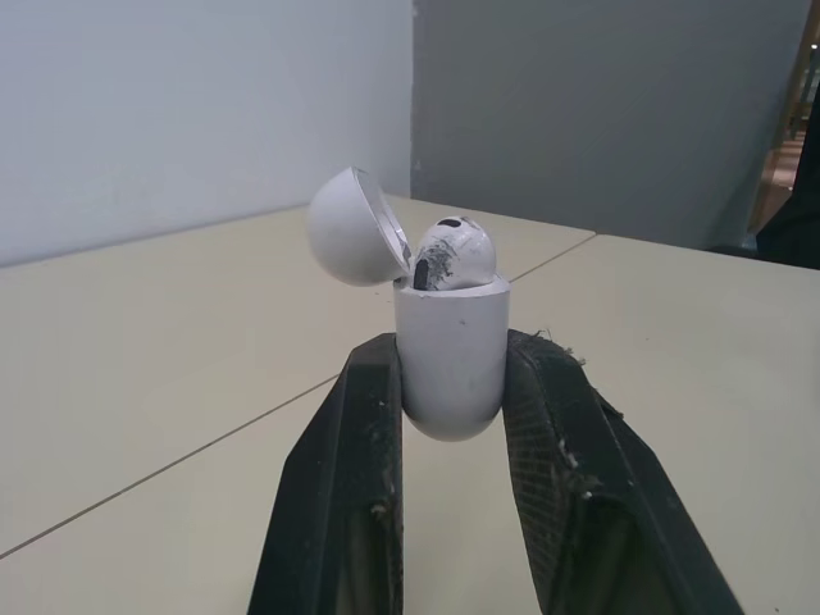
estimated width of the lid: 1.5 centimeters
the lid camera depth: 8.0 centimeters
